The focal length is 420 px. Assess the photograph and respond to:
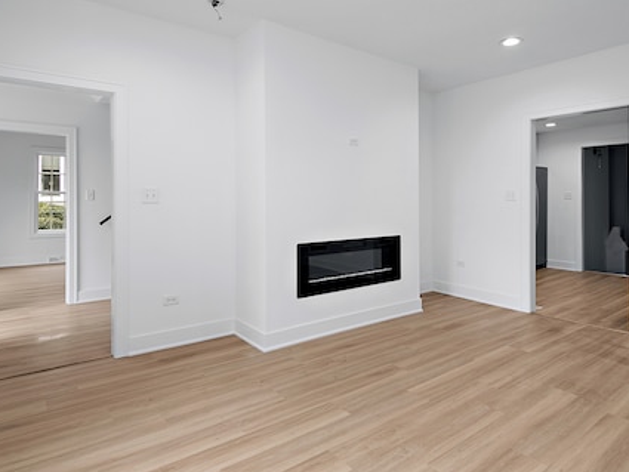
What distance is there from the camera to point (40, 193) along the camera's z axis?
8.80 meters

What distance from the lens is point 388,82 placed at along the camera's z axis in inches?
163

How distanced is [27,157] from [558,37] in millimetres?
9383

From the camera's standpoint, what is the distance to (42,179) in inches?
347

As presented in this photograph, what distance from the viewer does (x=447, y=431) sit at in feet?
7.24

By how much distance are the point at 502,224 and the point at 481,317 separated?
1.12 meters

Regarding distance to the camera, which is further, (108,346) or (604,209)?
(604,209)

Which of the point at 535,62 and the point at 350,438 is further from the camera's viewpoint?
the point at 535,62

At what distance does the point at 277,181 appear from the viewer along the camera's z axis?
11.3 feet

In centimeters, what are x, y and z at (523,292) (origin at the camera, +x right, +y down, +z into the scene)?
(229, 61, 442)

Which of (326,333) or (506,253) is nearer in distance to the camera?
(326,333)

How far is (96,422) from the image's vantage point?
96.6 inches

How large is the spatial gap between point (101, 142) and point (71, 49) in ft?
8.51

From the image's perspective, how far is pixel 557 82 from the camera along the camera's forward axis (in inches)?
159

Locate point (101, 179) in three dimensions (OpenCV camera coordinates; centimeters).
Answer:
(-266, -73, 544)

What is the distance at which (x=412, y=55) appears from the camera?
157 inches

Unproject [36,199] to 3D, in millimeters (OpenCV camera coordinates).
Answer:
(-5533, -781, 8766)

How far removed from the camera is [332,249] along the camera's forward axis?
150 inches

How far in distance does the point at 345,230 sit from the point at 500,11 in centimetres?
222

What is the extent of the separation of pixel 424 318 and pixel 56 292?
4.91m

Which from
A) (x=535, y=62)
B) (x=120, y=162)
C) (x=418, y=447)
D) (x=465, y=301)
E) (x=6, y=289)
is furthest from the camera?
(x=6, y=289)

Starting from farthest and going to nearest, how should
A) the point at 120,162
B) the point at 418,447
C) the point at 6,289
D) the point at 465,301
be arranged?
the point at 6,289 → the point at 465,301 → the point at 120,162 → the point at 418,447

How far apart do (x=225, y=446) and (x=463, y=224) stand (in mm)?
3910
